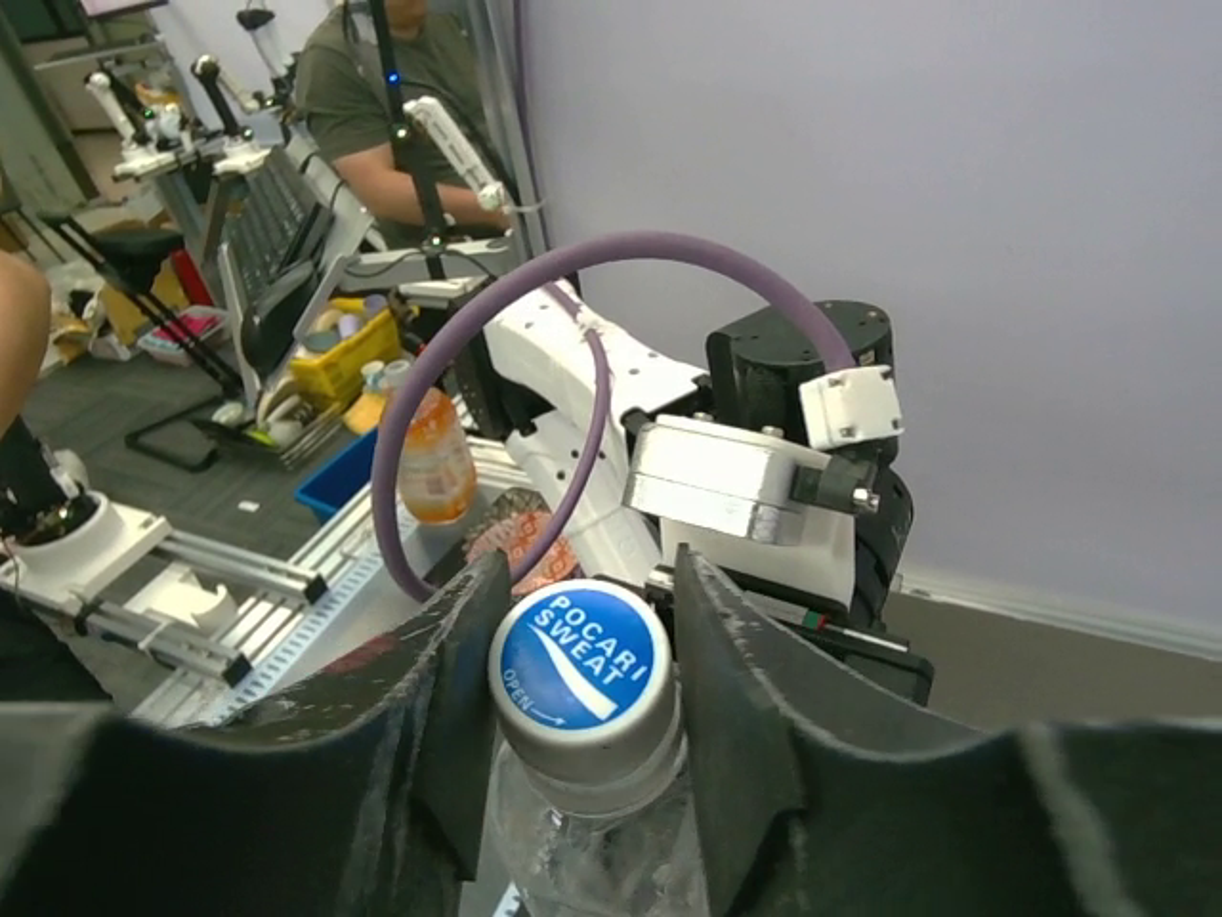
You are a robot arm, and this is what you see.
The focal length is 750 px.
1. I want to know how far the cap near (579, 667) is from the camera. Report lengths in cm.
11.4cm
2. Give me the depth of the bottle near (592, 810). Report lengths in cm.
12.3cm
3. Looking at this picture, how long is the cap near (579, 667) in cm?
3.8cm
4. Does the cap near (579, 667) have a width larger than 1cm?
yes
